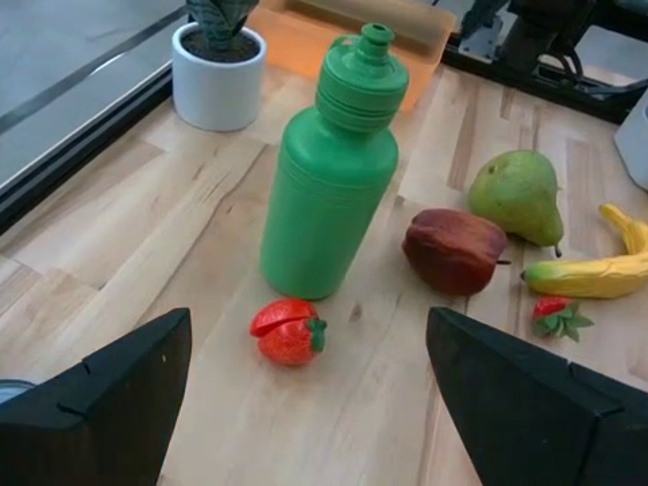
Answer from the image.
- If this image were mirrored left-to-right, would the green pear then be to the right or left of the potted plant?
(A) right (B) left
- B
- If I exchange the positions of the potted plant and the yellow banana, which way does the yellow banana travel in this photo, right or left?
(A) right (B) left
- B
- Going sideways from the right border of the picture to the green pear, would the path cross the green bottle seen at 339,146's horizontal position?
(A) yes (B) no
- B
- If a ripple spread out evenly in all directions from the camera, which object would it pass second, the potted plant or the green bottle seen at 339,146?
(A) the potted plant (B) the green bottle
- A
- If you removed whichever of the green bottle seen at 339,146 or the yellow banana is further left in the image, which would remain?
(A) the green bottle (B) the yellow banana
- B
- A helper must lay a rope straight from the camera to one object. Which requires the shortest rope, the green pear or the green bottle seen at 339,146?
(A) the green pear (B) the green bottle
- B
